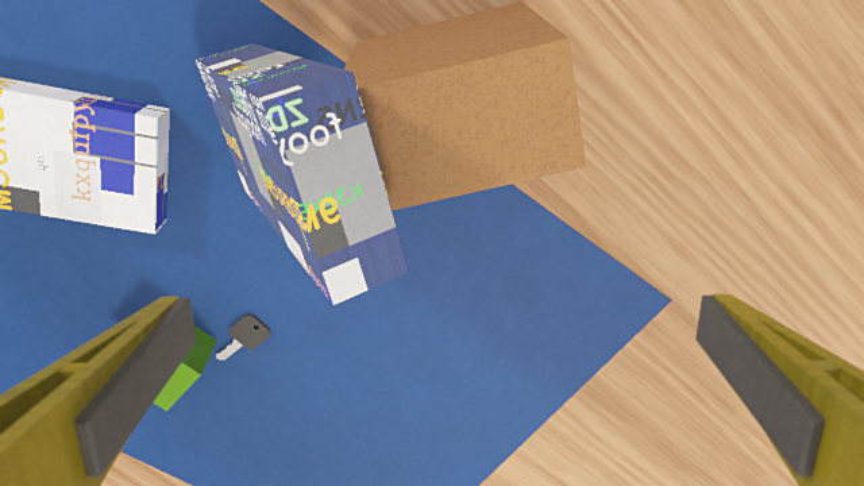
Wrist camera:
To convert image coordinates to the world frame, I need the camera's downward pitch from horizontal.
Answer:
64°
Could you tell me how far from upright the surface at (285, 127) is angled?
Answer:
65°
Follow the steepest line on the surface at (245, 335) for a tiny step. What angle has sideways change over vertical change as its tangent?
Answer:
90°
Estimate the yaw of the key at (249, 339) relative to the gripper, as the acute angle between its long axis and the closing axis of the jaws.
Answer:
40°
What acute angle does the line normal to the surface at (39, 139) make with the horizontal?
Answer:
90°
